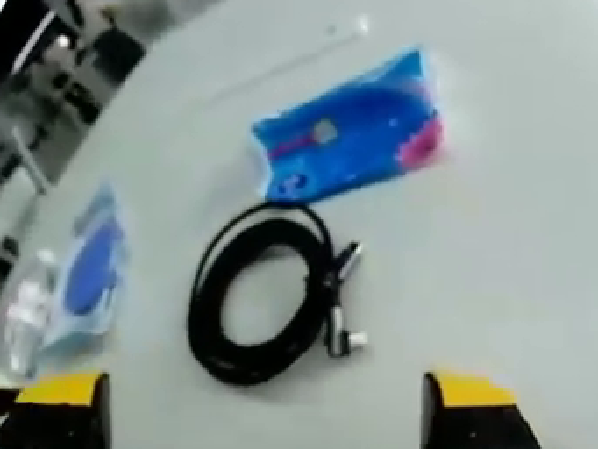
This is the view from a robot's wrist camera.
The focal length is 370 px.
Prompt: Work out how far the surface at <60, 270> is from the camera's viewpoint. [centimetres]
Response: The camera is 40.5 centimetres from the surface at <60, 270>.

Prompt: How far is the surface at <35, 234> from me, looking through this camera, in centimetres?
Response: It's roughly 61.5 centimetres from the lens.

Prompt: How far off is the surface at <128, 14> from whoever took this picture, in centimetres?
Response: 215.4 centimetres from the camera.

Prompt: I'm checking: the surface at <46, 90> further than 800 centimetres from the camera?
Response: No.

